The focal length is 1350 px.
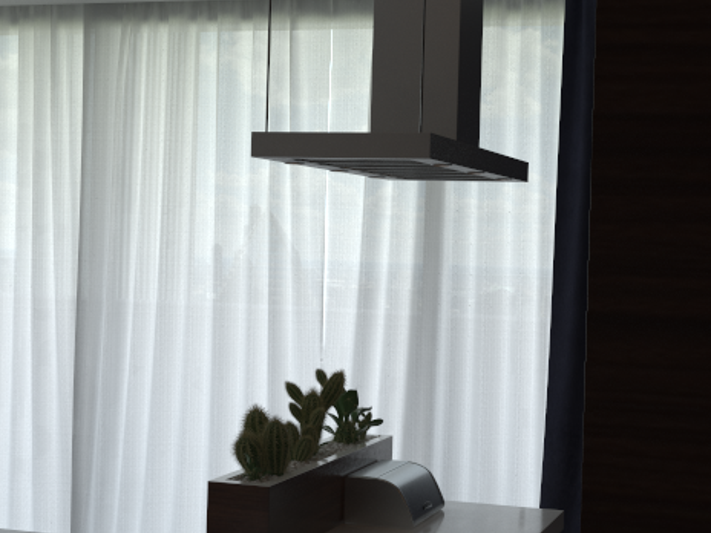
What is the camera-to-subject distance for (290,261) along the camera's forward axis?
214 inches

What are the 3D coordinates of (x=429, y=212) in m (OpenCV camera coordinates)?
(0.29, -0.21, 5.18)

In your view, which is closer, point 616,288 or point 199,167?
point 616,288

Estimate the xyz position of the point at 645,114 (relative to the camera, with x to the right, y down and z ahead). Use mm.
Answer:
(213, -112, 983)

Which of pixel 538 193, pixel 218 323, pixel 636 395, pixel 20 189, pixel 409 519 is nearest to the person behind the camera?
pixel 636 395

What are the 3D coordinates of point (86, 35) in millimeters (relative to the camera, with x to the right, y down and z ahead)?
(-1122, -965, 5713)

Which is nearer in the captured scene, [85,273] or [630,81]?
[630,81]

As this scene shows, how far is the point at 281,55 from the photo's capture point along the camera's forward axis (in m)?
5.39

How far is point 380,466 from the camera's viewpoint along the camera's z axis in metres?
4.24

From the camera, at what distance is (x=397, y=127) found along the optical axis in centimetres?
371

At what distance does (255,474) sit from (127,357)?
2.19 meters

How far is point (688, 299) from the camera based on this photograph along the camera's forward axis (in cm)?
97

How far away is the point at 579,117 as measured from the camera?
494cm

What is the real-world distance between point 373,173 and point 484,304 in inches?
54.2

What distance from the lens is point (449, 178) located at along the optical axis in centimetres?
405

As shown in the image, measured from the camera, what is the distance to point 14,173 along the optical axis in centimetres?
592

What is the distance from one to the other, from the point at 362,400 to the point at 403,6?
2010 mm

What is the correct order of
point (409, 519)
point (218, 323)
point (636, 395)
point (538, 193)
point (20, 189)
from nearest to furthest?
point (636, 395)
point (409, 519)
point (538, 193)
point (218, 323)
point (20, 189)

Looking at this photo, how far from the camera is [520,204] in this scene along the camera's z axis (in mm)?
5078

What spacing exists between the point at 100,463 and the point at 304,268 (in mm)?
1198

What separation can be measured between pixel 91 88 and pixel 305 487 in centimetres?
255

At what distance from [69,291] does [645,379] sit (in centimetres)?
501

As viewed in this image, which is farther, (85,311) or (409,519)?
(85,311)
